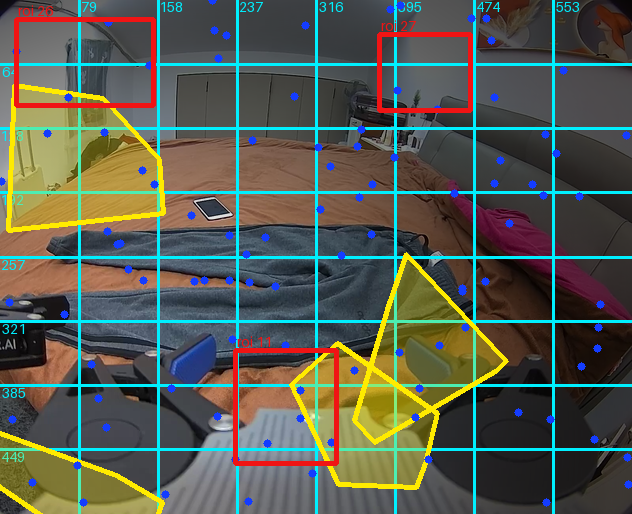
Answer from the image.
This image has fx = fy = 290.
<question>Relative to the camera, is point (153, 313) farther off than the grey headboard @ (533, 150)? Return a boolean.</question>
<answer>False</answer>
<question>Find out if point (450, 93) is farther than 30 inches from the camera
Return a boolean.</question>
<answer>True</answer>
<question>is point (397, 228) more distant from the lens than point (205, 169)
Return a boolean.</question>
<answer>False</answer>
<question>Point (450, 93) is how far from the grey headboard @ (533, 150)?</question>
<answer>About 40.6 inches apart.</answer>
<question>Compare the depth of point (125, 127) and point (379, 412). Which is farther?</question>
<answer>It's point (125, 127).</answer>
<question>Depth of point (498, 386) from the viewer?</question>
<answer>It's about 2.9 inches away.</answer>
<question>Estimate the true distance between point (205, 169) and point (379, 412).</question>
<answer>Best guess: 41.2 inches.</answer>
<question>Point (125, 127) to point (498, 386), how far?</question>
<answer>Looks like 164.5 inches.</answer>
